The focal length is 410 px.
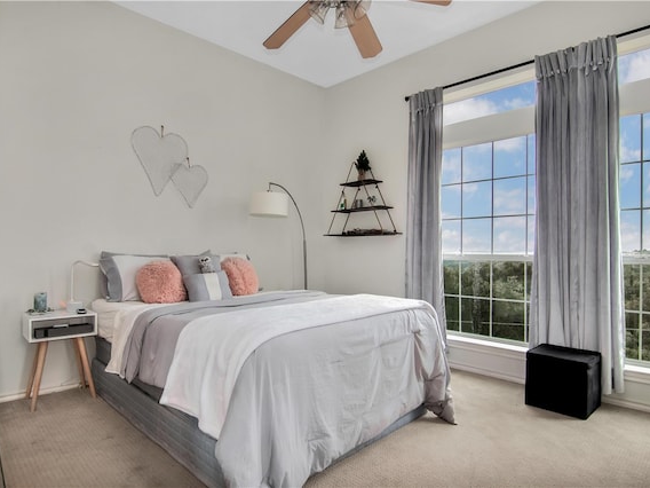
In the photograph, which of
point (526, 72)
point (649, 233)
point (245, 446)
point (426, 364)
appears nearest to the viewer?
point (245, 446)

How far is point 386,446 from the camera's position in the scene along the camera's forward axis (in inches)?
84.5

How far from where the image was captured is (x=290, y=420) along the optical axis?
166 cm

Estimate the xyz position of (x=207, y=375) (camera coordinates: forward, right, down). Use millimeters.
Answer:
(1748, -494, 552)

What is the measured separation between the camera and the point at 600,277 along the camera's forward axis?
273cm

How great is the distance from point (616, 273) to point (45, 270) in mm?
3883

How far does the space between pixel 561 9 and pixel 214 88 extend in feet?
9.65

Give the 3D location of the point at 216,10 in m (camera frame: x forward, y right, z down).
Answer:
(3.39, -0.88, -1.90)

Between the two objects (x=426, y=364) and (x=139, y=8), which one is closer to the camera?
(x=426, y=364)

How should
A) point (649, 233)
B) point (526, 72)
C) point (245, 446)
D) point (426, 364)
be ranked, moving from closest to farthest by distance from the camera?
point (245, 446)
point (426, 364)
point (649, 233)
point (526, 72)

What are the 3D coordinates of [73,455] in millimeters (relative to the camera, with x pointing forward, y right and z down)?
(2062, -1247, 1048)

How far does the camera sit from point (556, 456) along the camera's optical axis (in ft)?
6.81

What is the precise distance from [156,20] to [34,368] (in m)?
2.88

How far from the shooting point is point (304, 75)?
4606mm

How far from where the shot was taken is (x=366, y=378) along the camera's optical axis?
206 centimetres

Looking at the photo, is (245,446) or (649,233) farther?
(649,233)

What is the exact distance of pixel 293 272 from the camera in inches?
183

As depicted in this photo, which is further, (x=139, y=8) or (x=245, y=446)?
(x=139, y=8)

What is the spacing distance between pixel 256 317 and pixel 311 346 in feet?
1.19

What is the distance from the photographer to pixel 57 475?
188 cm

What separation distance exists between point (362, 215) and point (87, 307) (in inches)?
106

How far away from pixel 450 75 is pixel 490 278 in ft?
6.12

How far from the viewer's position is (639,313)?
2.87 metres
